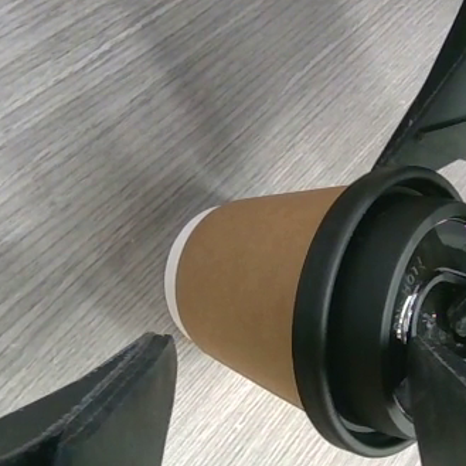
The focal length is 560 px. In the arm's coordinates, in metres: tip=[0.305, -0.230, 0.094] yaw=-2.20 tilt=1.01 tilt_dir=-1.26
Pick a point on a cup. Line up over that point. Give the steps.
Cup: at (251, 299)
Where the gripper would land: (289, 347)
Offset right in the image ≈ 0.002 m
Offset up in the image ≈ 0.010 m
Image right, in the arm's axes = (cos(yaw), sin(yaw)) = (cos(-2.20), sin(-2.20)) = (-0.589, -0.808)
Image up, in the arm's axes = (-sin(yaw), cos(yaw)) = (0.808, -0.589)
Move = offset right × image right + offset up × image up = 0.002 × (-0.589, -0.808) + 0.010 × (0.808, -0.589) = (0.007, -0.008) m
Goal = tip + move = (0.305, -0.230) + (0.007, -0.008) = (0.312, -0.238) m
Length of the move = √(0.007² + (-0.008)²) = 0.011 m
Already lined up (within 0.02 m)? 0.011 < 0.02, so yes
